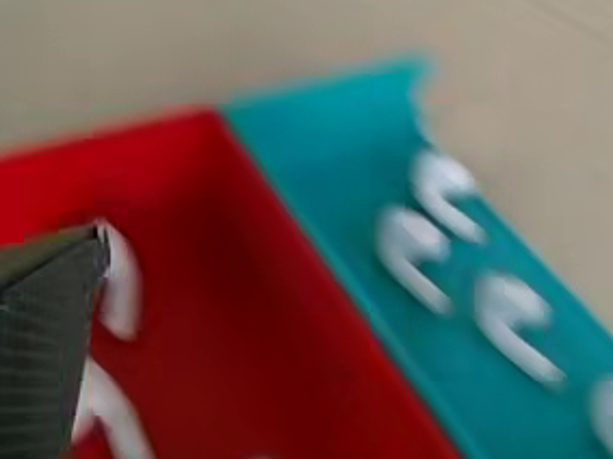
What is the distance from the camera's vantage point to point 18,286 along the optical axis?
0.077m

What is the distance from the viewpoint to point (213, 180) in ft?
0.831

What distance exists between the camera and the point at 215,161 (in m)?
0.250

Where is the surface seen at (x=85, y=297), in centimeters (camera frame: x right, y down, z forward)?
(-2.5, 0.8, 9.9)

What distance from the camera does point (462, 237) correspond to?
0.267 meters

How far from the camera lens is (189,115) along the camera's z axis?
239mm

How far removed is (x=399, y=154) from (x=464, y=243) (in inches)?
1.67

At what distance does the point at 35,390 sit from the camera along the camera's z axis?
0.081 m

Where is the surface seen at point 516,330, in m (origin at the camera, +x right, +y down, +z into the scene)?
(0.061, 0.029, 0.245)

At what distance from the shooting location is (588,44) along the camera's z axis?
377mm

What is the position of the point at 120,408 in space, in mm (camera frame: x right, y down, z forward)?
(-45, 44, 214)

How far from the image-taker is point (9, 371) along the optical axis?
75 mm

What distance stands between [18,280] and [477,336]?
184 millimetres

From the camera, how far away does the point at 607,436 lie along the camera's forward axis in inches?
8.55
